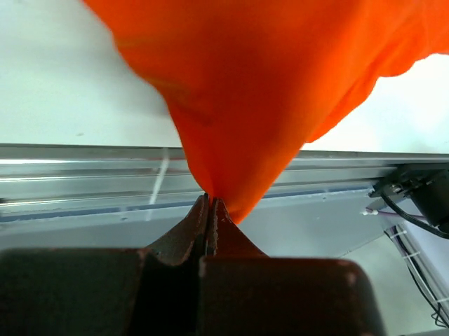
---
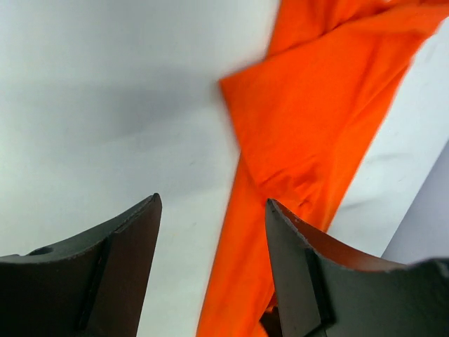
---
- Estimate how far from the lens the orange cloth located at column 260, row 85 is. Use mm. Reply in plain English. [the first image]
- 140 millimetres, roughly.
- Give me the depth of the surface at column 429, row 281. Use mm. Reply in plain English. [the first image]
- Maybe 640 millimetres.
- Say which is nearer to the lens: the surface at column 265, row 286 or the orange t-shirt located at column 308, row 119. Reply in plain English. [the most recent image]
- The closer one is the orange t-shirt located at column 308, row 119.
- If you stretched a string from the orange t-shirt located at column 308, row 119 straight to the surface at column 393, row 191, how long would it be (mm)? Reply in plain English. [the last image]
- Just about 344 millimetres.
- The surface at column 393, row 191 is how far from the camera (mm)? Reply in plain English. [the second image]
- It's roughly 504 millimetres from the lens.
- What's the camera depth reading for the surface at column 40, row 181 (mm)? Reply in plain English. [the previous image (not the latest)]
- It's 173 millimetres away.
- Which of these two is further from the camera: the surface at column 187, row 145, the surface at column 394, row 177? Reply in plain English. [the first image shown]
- Looks like the surface at column 394, row 177.
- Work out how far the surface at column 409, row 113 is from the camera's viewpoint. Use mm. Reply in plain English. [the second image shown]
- Close to 395 millimetres.
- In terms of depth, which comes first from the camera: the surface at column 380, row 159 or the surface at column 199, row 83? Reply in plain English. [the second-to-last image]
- The surface at column 199, row 83 is nearer.
